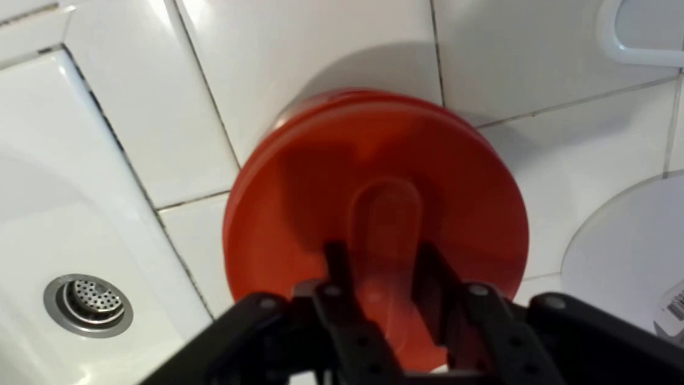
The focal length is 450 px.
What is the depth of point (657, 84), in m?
0.216
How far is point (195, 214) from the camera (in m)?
0.264
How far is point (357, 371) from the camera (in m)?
0.088
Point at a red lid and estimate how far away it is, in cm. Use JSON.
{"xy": [375, 173], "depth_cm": 15.7}
